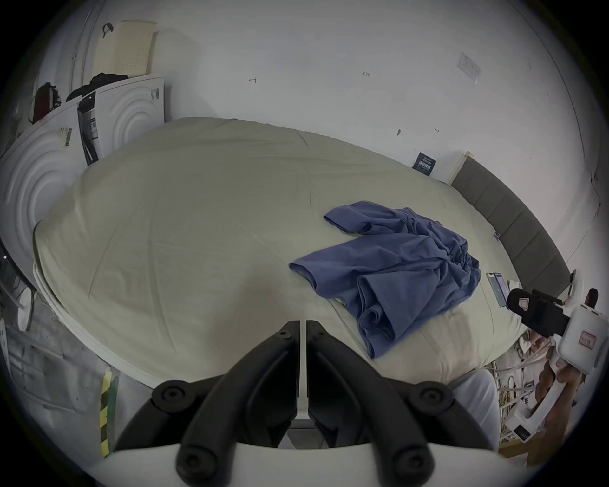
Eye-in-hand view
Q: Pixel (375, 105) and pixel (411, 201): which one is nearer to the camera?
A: Pixel (411, 201).
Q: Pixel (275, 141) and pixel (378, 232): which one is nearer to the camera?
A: Pixel (378, 232).
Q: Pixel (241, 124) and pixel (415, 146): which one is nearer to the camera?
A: Pixel (241, 124).
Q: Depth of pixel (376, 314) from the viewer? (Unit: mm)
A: 227 mm.
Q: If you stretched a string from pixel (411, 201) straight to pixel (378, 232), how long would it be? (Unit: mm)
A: 337 mm.
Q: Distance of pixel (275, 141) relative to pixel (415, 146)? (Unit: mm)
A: 1013 mm.
